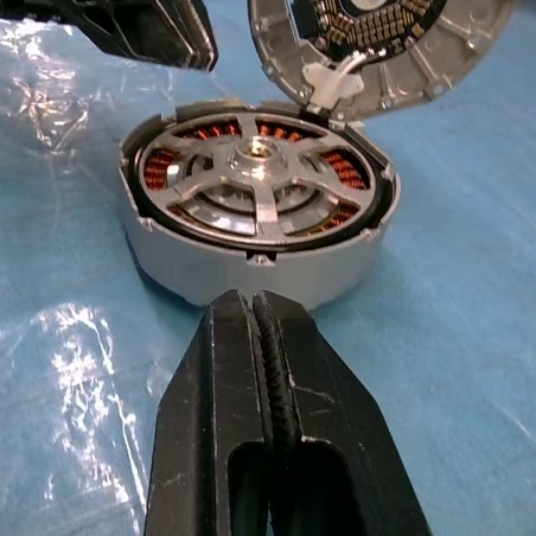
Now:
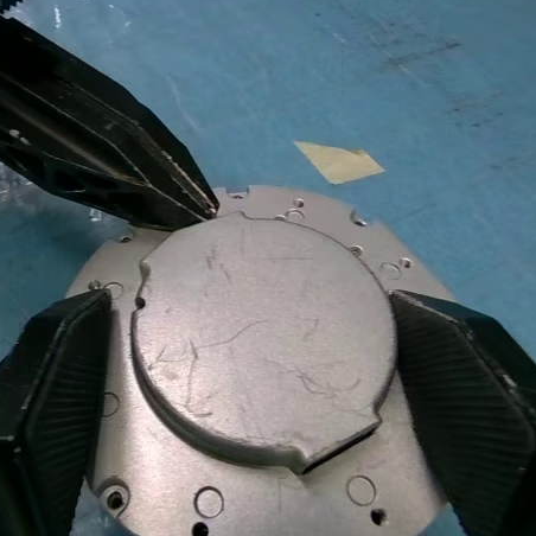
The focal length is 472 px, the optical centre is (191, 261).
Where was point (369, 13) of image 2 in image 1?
hidden
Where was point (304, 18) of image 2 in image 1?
hidden
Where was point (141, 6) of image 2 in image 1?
hidden
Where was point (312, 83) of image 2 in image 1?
hidden
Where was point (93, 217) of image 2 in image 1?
hidden
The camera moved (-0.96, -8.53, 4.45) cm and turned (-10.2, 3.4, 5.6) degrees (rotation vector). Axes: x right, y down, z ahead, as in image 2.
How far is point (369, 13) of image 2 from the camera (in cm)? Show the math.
Match in image 1: hidden, so can't triangulate
Depth ≈ 26.9 cm
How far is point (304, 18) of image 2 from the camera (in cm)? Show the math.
Match in image 1: hidden, so can't triangulate
Depth ≈ 26.4 cm
